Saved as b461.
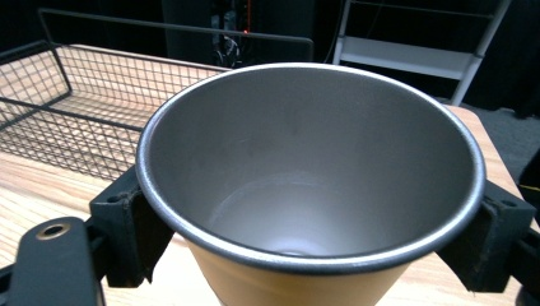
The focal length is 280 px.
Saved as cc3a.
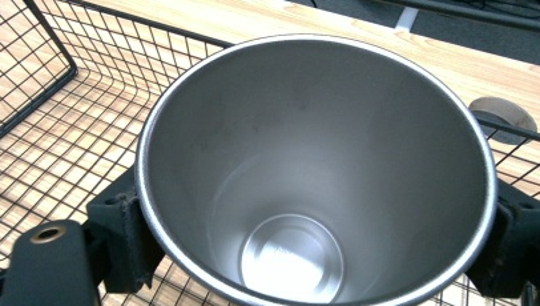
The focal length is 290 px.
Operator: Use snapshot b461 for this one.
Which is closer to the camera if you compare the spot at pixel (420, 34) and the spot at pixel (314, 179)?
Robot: The spot at pixel (314, 179).
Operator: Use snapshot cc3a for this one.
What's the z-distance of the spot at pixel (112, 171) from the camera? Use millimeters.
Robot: About 202 millimetres.
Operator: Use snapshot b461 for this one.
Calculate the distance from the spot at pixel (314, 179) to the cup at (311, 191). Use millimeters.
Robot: About 6 millimetres.
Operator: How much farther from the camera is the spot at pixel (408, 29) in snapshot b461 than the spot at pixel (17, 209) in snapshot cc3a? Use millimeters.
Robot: 1545 millimetres.
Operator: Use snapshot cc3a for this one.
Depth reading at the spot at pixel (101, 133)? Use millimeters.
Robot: About 219 millimetres.
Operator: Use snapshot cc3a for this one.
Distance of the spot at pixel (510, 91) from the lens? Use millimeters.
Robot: About 243 millimetres.
